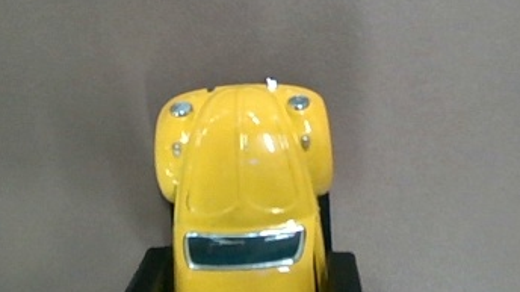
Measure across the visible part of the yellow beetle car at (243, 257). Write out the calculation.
Real size ≈ 3.7 cm
Opposite edges: (175, 262), (326, 252)
Size in pixels = √((326 - 175)² + (262 - 252)²) = 151 px
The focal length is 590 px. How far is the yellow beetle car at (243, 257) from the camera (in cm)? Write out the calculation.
Distance from the camera = focal length × real size / size in pixels = 590 × 3.7 / 151 = 14.5 cm
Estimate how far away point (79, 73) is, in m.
0.167
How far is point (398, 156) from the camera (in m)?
0.173
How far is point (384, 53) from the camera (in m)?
0.170
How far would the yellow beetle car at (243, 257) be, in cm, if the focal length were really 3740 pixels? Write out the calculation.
Distance from the camera = focal length × real size / size in pixels = 3740 × 3.7 / 151 = 91.6 cm
